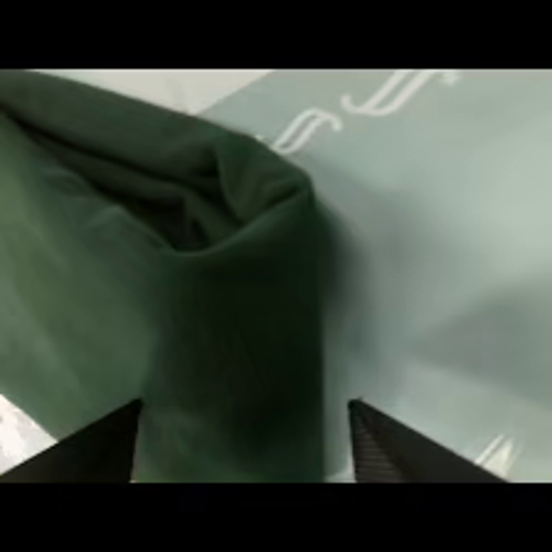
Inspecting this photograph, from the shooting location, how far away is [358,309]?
0.17m

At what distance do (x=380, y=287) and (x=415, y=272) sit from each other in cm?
1.3

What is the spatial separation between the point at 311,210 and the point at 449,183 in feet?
0.15

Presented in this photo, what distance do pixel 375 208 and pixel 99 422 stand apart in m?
0.10

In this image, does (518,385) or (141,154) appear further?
(141,154)

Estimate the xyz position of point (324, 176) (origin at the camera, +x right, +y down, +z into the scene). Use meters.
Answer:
(0.024, -0.037, 0.160)

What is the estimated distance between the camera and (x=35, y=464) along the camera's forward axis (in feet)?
0.45

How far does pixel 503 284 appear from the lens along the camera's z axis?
0.13m

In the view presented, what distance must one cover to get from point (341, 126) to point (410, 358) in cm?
6.6

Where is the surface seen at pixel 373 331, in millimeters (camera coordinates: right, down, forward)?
(39, 7, 166)

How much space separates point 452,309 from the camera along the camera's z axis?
0.465 feet

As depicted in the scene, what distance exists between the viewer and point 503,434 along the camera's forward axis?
0.14 m

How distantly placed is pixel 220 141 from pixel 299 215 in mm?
38

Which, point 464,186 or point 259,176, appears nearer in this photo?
point 464,186

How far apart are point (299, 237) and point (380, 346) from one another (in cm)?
4.0

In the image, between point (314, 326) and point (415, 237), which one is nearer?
point (415, 237)

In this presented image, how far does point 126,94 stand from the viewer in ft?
0.70

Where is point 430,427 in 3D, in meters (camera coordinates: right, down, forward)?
(0.054, 0.034, 0.161)

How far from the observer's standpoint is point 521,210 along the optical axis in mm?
122

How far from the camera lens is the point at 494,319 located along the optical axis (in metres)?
0.13

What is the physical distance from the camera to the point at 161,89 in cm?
20.1
